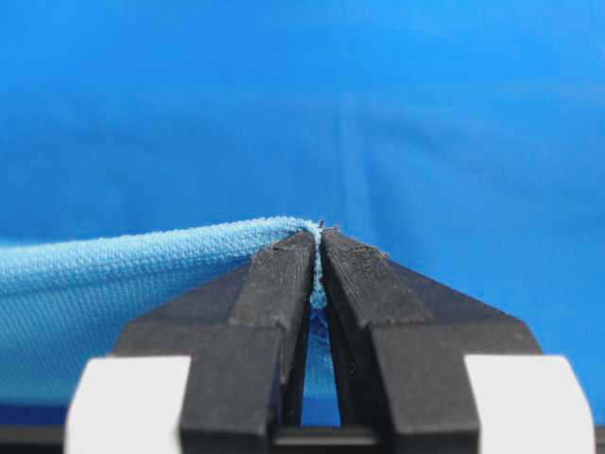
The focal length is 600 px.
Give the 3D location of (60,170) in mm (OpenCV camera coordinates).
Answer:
(-108, -25, 280)

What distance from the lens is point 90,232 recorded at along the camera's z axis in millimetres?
263

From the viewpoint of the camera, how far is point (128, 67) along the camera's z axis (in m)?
0.317

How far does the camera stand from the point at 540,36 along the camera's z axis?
1.115ft

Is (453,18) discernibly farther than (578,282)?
Yes

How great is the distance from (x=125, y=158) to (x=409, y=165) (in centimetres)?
13.6

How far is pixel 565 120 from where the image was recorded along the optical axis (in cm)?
30.7

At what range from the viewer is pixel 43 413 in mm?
217

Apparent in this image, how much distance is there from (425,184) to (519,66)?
10.0 cm

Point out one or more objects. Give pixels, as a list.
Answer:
- towel (124, 285)

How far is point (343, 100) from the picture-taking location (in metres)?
0.309

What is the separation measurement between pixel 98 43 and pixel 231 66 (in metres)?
0.074

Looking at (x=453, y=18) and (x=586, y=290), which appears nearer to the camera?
(x=586, y=290)

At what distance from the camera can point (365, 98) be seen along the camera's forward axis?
0.310m

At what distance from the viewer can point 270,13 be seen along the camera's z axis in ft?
1.124

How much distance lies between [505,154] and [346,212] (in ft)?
0.286

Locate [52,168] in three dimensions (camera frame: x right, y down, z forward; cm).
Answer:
(-11.2, -2.5, 28.0)
